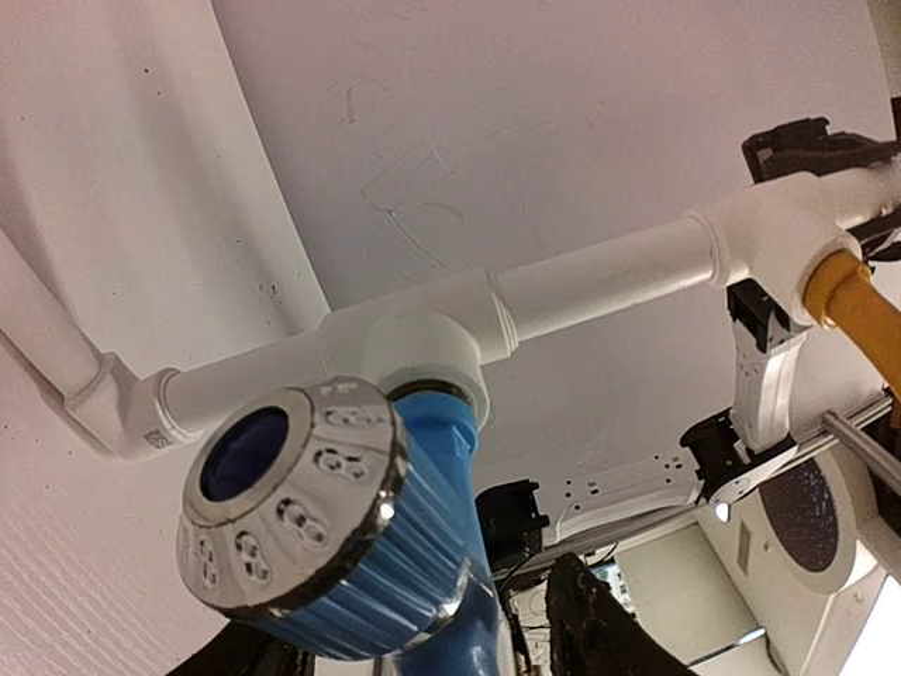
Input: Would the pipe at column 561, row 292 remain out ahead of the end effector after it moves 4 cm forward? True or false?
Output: True.
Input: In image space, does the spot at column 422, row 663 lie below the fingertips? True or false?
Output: True.
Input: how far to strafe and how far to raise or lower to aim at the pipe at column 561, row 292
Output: Right by 4.0 cm, up by 3.1 cm.
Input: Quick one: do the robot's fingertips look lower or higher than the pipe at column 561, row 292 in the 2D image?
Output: Lower.
